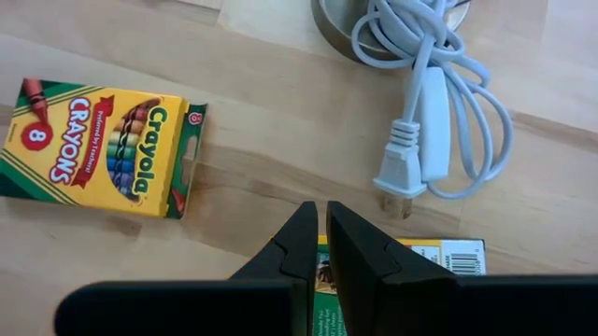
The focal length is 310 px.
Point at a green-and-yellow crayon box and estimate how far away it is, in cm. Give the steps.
Pixel: (98, 138)
Edge pixels: (93, 206), (109, 88)
Apparent span = √((109 - 93)² + (206 - 88)²) = 119 px
Real span ≈ 7.0 cm
Depth = focal length · real span / apparent span = 310 · 7.0 / 119 = 18.2 cm
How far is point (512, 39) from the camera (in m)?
0.196
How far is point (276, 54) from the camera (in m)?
0.195
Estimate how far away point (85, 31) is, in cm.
19.9
